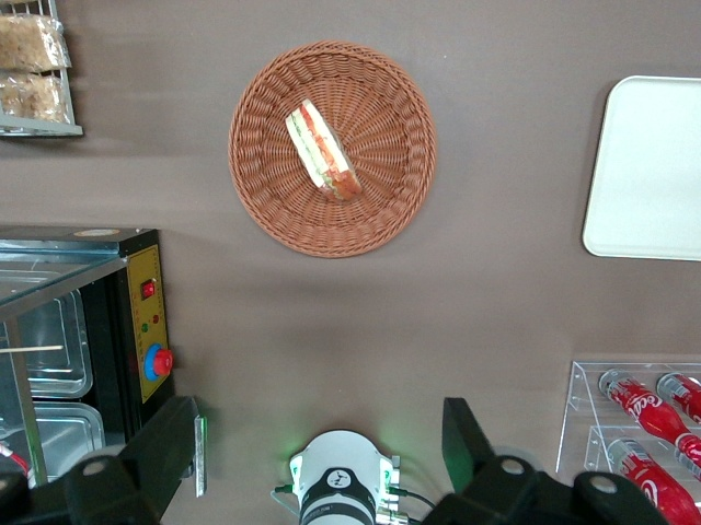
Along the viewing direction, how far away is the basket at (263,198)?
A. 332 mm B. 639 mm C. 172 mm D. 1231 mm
B

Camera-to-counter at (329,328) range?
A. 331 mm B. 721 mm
B

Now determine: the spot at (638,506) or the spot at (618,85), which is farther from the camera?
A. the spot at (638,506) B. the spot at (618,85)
B

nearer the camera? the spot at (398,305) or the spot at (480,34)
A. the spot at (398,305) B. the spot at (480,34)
B

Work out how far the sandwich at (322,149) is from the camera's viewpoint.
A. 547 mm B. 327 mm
A

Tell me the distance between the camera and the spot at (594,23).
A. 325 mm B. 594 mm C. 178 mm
B

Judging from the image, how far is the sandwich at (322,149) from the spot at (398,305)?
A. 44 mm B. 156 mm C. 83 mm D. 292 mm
D

